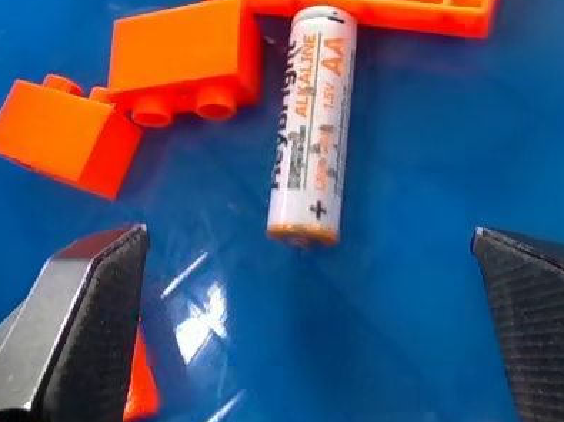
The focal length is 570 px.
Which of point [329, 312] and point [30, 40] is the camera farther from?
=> Point [30, 40].
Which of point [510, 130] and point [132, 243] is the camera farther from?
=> Point [510, 130].
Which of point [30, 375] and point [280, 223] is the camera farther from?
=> Point [280, 223].
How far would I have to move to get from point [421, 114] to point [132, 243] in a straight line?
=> About 7 cm.
